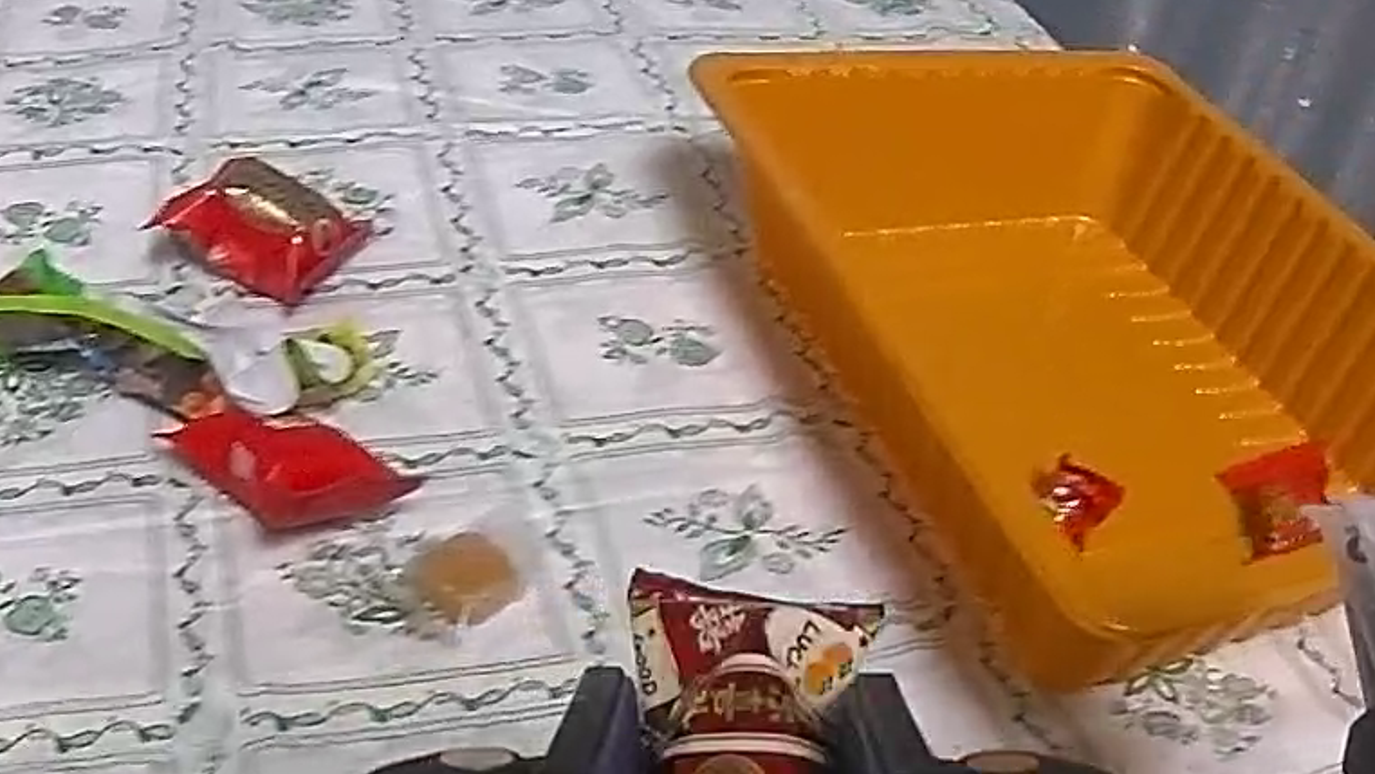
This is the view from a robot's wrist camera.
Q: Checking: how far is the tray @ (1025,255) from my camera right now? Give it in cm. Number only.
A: 52.3
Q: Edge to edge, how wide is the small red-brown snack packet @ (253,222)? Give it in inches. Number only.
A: 1.5
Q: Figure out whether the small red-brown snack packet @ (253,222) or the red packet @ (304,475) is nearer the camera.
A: red packet
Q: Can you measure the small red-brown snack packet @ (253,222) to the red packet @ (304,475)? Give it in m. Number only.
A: 0.122
